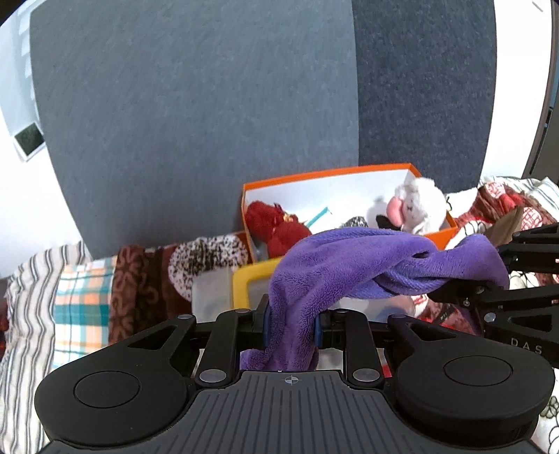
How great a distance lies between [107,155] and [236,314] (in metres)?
0.447

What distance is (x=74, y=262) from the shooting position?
472mm

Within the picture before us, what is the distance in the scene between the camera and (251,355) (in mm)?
126

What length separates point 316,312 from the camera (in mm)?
116

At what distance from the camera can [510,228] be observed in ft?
1.165

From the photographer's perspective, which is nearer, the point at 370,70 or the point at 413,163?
the point at 370,70

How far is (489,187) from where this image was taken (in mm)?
552

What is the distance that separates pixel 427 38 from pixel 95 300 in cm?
82.6

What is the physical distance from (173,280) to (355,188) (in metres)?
0.376

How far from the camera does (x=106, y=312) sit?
400 millimetres

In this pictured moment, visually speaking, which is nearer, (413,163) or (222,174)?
(222,174)

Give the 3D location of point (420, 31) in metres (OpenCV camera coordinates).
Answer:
(0.247, -0.389, 0.330)

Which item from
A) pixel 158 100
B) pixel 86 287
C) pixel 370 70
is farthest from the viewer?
pixel 86 287

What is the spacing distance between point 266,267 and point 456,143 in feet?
1.722

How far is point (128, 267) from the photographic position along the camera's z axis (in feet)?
1.350

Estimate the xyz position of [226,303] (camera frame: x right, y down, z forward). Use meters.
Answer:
(-0.058, 0.061, 0.231)

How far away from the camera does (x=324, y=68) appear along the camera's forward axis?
367mm

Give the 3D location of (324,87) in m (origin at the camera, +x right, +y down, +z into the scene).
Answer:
(0.058, -0.252, 0.386)

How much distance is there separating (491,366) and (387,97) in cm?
48.8

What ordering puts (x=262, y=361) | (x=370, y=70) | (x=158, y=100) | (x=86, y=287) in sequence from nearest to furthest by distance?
(x=262, y=361), (x=158, y=100), (x=370, y=70), (x=86, y=287)

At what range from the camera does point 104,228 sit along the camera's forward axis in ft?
1.462

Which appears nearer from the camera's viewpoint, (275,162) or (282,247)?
(282,247)

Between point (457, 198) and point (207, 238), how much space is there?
0.571 meters
